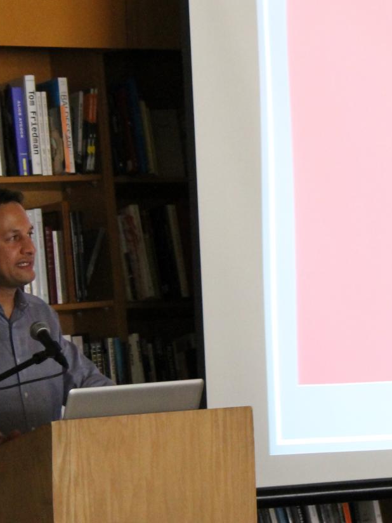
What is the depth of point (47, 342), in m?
5.047
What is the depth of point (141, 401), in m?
4.793
